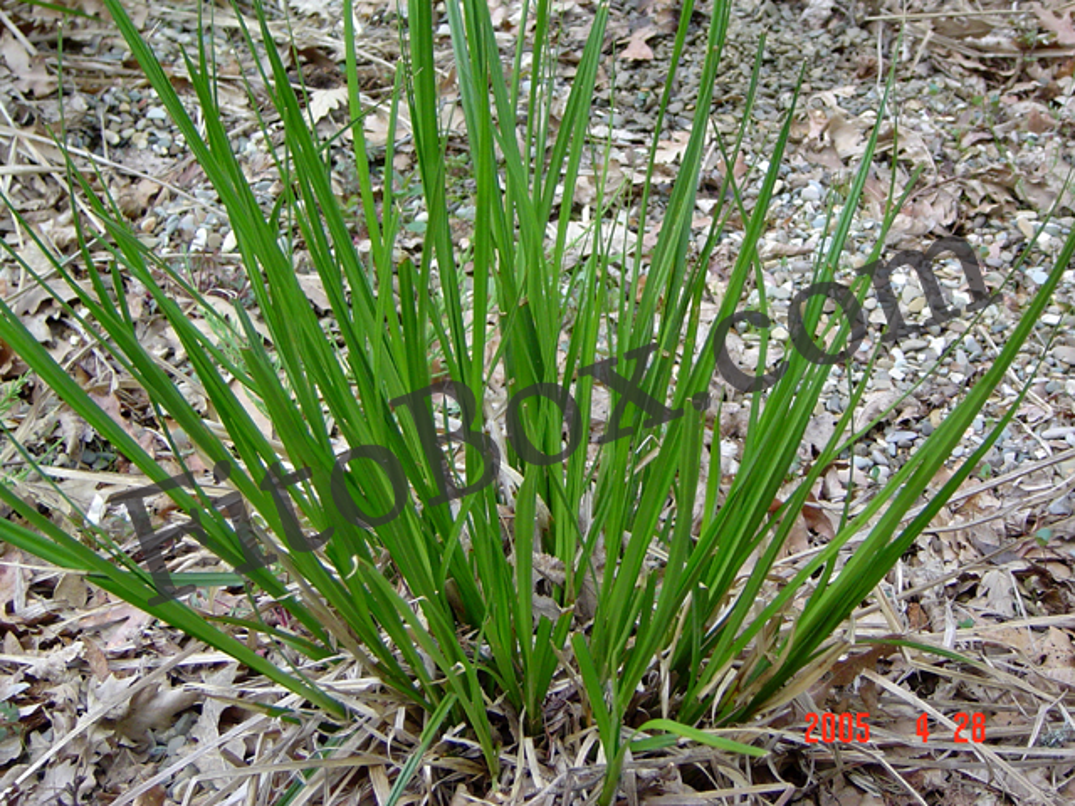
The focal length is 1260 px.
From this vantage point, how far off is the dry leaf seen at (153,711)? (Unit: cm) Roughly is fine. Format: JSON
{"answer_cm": 85}
